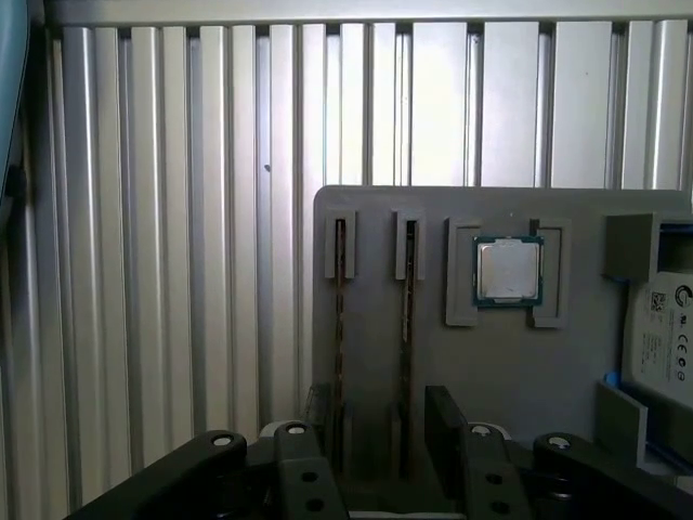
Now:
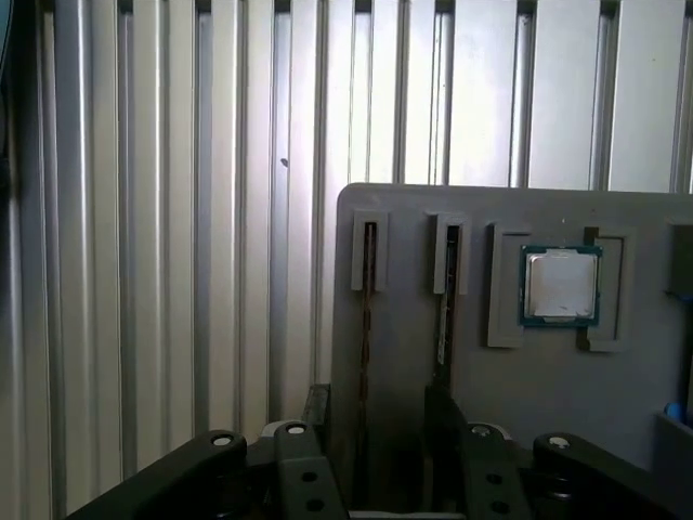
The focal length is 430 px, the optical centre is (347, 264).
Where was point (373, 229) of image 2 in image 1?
[342, 225]
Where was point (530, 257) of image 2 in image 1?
[480, 246]
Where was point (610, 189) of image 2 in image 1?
[552, 186]
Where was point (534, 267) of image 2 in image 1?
[484, 255]
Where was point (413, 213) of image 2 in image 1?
[377, 211]
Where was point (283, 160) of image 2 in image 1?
[266, 166]
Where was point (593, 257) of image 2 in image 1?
[536, 245]
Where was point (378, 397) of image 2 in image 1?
[353, 372]
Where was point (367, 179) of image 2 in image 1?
[340, 182]
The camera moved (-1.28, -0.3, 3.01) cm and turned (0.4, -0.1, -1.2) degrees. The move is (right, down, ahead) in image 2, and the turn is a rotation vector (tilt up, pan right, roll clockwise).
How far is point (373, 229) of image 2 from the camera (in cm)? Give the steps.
In image 1: (342, 225)
Lens distortion: small
With the camera's turn undone = (342, 225) rotated by (-0.4, 0.1, 1.2) degrees = (344, 228)
Disparity in x = 344 - 373 = -29 px
Pixels from centre = 344 - 347 = -3 px
Depth = (focal length * move right - pixels from centre * move ahead) / disparity = (430 * (-1.28) - (-3) * 3.01) / (-29) = (-550.4 - (-9.03)) / (-29) = -541.37 / (-29) = 18.7 cm
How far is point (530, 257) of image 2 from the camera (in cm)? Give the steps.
In image 1: (480, 246)
Lens distortion: small
With the camera's turn undone = (480, 246) rotated by (-0.4, 0.1, 1.2) degrees = (481, 252)
Disparity in x = 481 - 530 = -49 px
Pixels from centre = 481 - 347 = 134 px
Depth = (focal length * move right - pixels from centre * move ahead) / disparity = (430 * (-1.28) - 134 * 3.01) / (-49) = (-550.4 - 403.34) / (-49) = -953.74 / (-49) = 19.5 cm
